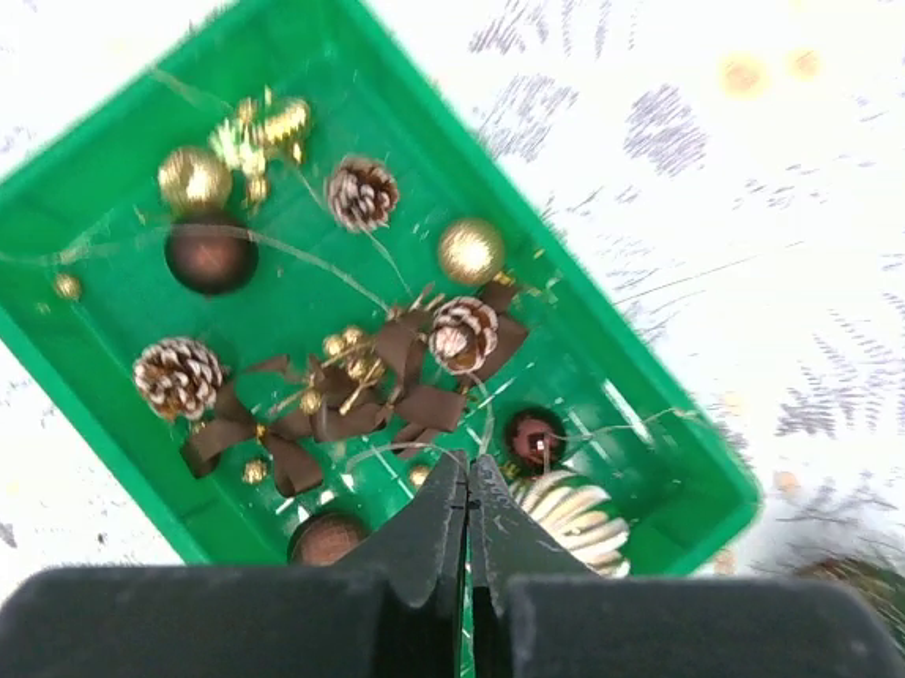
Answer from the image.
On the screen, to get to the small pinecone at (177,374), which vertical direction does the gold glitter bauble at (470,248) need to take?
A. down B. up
A.
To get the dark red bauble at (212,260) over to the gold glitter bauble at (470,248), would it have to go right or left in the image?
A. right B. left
A.
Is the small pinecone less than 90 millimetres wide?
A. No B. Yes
B.
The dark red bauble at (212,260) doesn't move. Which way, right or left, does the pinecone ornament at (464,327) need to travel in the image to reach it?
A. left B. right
A.
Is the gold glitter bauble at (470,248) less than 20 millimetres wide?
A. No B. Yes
A.
